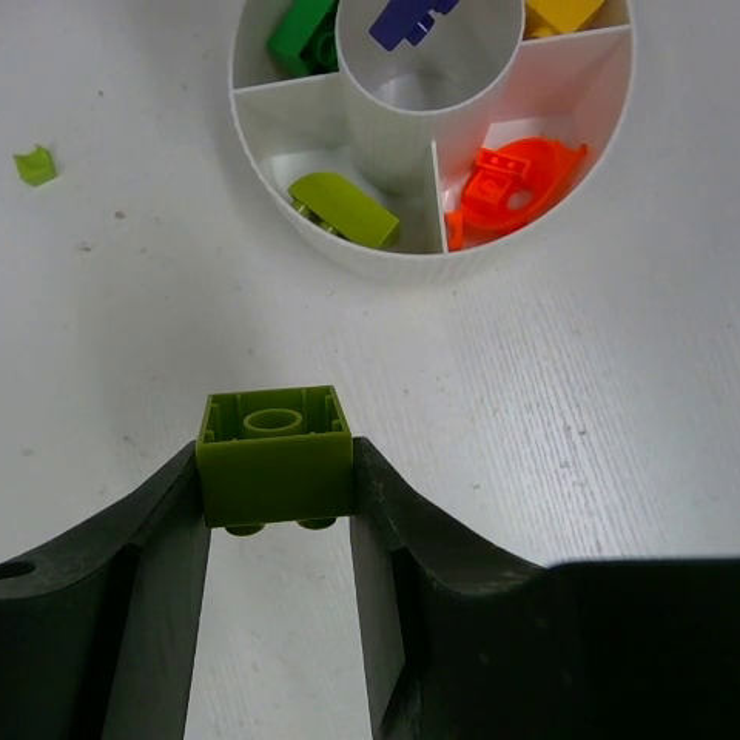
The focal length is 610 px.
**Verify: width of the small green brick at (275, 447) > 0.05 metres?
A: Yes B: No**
B

